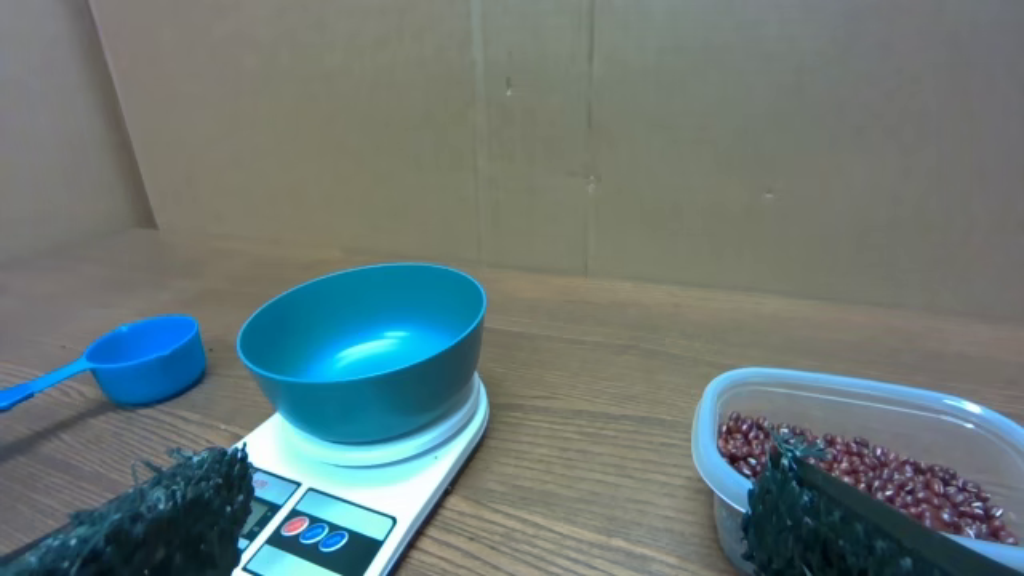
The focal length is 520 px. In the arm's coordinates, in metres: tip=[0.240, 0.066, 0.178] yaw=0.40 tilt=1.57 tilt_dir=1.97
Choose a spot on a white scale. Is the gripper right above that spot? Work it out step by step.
White scale: pixel (346, 498)
Where the gripper would land: below the picture
Gap right in the picture ≈ -0.106 m
Gap up in the picture ≈ 0.155 m
Picture right, in the arm's axes = (cos(yaw), sin(yaw)) = (cos(0.40), sin(0.40)) = (0.921, 0.389)
Picture up, in the arm's axes = (-sin(yaw), cos(yaw)) = (-0.389, 0.921)
Move = gap right * picture right + gap up * picture up = -0.106 * (0.921, 0.389) + 0.155 * (-0.389, 0.921) = (-0.158, 0.102) m
Target = tip + move = (0.240, 0.066) + (-0.158, 0.102) = (0.082, 0.168) m
Distance to move = sqrt((-0.158)^2 + 0.102^2) = 0.188 m
Lined up (within 0.02 m)? 0.188 >= 0.02, so no
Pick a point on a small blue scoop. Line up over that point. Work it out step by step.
Small blue scoop: pixel (151, 360)
Where the gripper would land: below the picture
Gap right in the picture ≈ -0.304 m
Gap up in the picture ≈ 0.285 m
Picture right, in the arm's axes = (cos(yaw), sin(yaw)) = (cos(0.40), sin(0.40)) = (0.921, 0.389)
Picture up, in the arm's axes = (-sin(yaw), cos(yaw)) = (-0.389, 0.921)
Move = gap right * picture right + gap up * picture up = -0.304 * (0.921, 0.389) + 0.285 * (-0.389, 0.921) = (-0.391, 0.144) m
Target = tip + move = (0.240, 0.066) + (-0.391, 0.144) = (-0.151, 0.210) m
Distance to move = sqrt((-0.391)^2 + 0.144^2) = 0.417 m
Lined up to begin with (within 0.02 m)? 0.417 >= 0.02, so no
